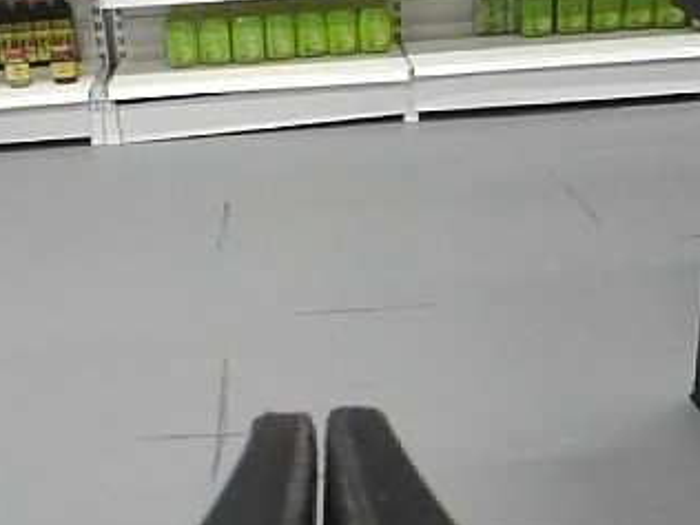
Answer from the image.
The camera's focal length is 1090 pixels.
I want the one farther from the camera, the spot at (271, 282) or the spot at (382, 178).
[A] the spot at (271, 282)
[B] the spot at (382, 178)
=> [B]
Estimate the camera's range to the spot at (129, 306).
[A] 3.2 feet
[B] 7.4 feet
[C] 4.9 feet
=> [B]
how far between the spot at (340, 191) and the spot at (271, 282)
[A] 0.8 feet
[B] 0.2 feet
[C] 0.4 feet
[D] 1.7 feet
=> [D]
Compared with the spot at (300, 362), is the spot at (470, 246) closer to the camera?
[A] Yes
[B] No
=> [B]
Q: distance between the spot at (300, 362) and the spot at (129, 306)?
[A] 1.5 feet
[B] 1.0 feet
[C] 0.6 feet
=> [A]
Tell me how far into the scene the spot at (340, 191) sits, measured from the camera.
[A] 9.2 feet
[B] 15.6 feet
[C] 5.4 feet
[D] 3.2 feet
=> [A]
